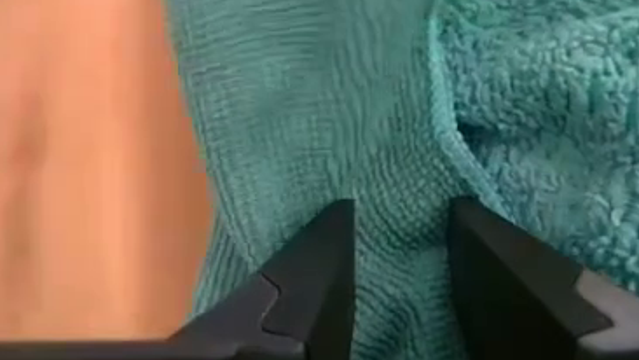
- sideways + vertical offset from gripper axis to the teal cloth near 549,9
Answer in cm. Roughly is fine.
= 3 right, 4 up
